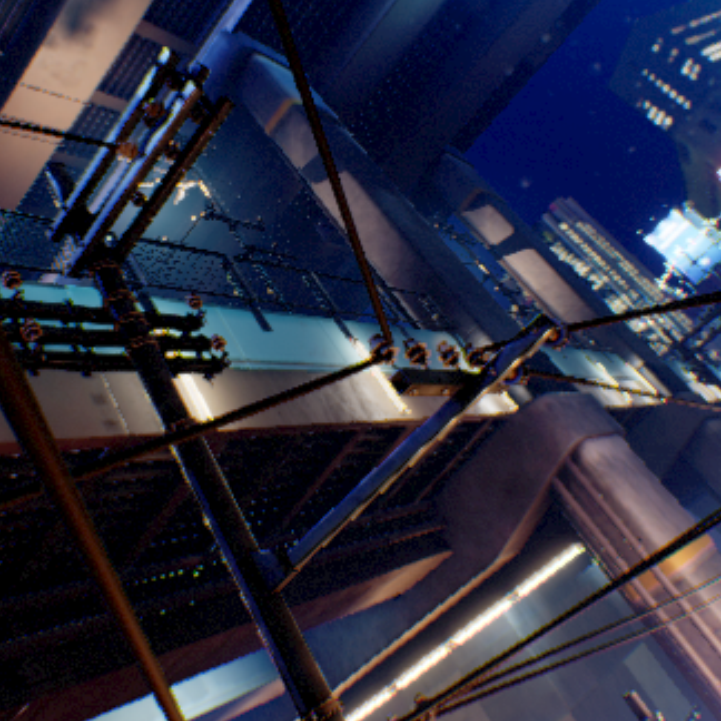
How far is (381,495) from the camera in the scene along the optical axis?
16955 millimetres

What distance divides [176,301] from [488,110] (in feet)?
98.9

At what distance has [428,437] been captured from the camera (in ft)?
12.0

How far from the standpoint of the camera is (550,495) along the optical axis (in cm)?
1785

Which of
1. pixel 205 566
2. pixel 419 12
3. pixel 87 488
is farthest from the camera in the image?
pixel 419 12

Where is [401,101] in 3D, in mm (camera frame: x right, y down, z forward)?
(1890, -12225, 32085)

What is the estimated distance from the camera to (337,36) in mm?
26503

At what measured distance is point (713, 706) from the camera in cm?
1680

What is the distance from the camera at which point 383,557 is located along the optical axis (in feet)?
54.5

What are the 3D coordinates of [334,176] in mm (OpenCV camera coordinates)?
(-96, -671, 2492)

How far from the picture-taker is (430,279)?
1971cm

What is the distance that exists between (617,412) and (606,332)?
5835 millimetres

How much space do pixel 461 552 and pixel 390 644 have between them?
3427mm

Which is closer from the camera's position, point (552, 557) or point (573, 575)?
point (552, 557)

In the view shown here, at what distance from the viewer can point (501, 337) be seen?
63.3ft

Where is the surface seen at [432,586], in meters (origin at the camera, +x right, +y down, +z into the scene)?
(1.72, 5.44, 18.95)

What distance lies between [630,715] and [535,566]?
1501 centimetres

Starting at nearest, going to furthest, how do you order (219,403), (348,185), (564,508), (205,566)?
(219,403)
(205,566)
(564,508)
(348,185)

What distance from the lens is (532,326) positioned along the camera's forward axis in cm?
335

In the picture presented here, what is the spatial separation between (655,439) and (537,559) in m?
12.7

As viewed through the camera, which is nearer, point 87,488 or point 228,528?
point 228,528

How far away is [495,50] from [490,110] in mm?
6821

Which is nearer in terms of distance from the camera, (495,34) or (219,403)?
(219,403)
